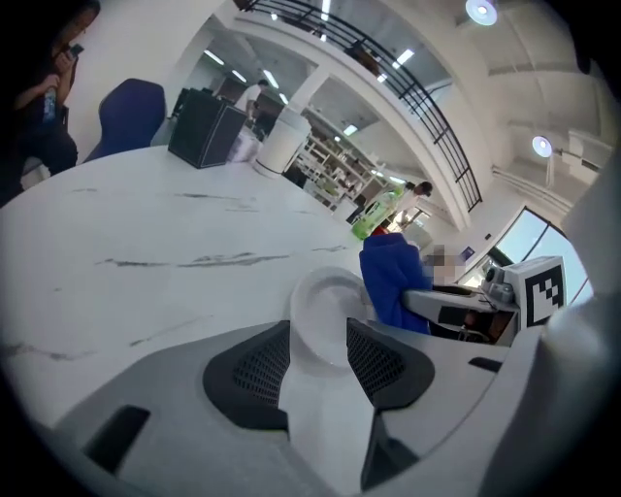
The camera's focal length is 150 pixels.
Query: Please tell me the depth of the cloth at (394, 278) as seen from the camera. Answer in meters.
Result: 0.176 m
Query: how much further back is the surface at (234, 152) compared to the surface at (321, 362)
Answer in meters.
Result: 0.166 m
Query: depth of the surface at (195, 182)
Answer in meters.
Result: 0.169 m
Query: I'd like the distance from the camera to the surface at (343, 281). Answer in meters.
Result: 0.210 m
